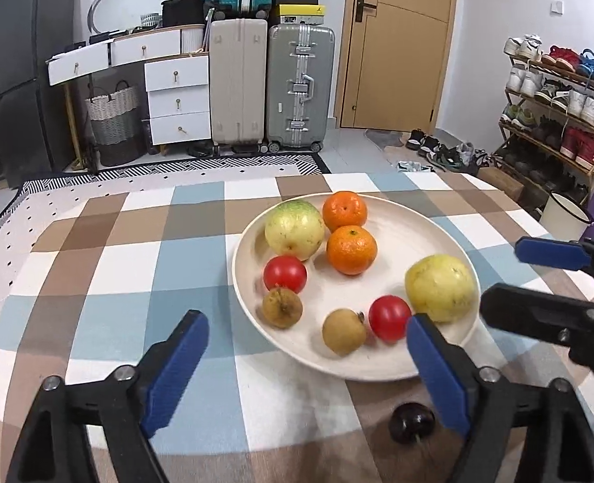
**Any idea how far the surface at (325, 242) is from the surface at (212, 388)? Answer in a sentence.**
The distance separating the surface at (325, 242) and the surface at (212, 388) is roughly 7.0 inches.

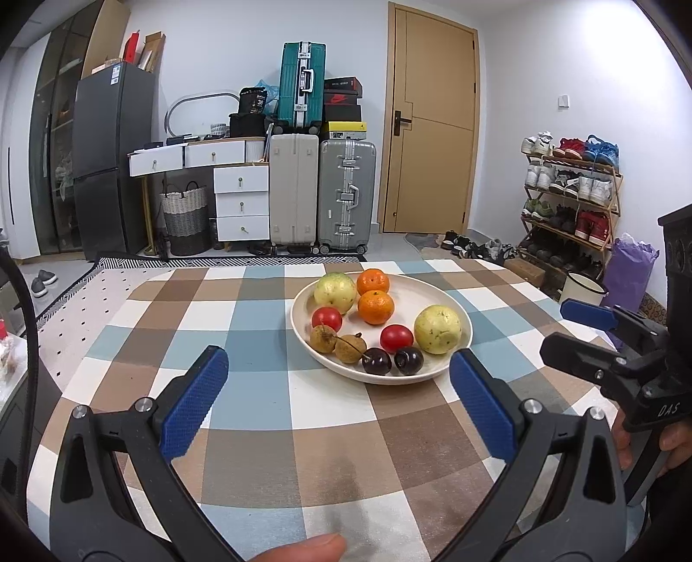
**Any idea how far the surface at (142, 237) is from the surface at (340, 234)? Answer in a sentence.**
The distance separating the surface at (142, 237) and the surface at (340, 234) is roughly 67.5 inches.

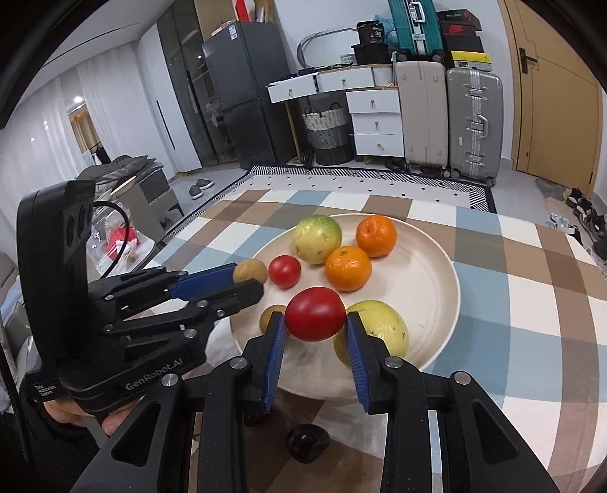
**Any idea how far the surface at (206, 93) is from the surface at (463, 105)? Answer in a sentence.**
The distance separating the surface at (206, 93) and the surface at (463, 105) is roughly 112.0 inches.

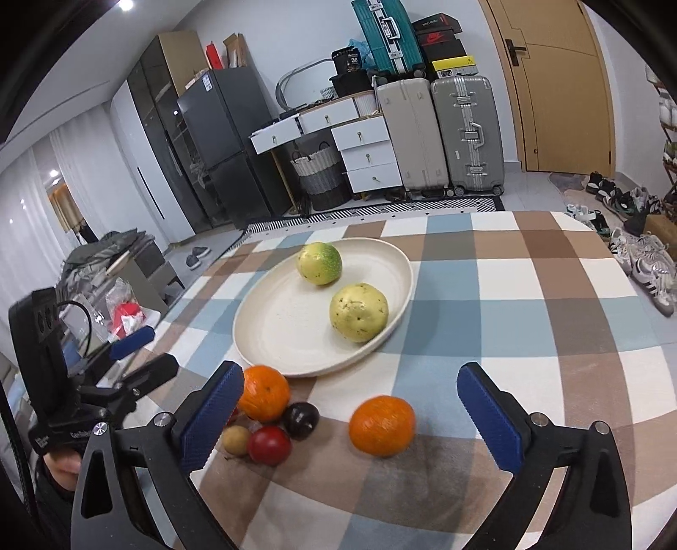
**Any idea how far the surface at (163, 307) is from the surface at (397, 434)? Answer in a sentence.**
The distance separating the surface at (163, 307) and the surface at (397, 434) is roughly 66.7 inches.

